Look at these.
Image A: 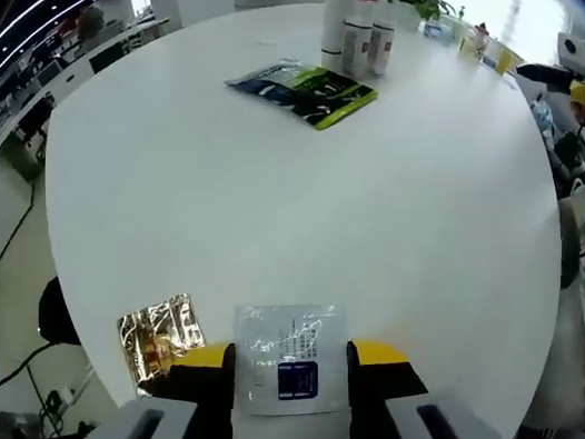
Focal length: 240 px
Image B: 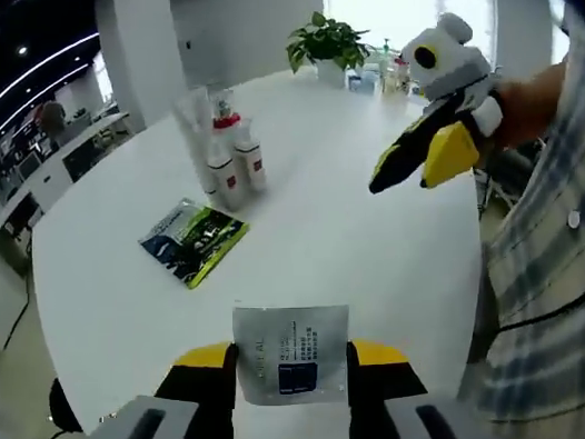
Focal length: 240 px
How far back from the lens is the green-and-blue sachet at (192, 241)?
310 millimetres
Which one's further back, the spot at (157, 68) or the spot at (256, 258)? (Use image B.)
The spot at (157, 68)
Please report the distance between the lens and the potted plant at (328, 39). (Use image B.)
776 millimetres
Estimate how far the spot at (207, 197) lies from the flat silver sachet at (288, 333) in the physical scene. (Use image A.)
112 millimetres
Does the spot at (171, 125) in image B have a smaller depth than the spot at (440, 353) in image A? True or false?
False
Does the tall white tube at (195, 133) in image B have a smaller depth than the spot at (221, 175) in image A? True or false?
False
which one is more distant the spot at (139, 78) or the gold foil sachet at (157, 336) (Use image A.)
The spot at (139, 78)
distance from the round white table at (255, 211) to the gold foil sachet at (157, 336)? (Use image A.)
106 millimetres
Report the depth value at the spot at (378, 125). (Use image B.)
559 millimetres
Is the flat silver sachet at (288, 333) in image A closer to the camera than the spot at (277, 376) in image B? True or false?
False
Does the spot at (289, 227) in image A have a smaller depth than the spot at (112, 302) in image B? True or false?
True
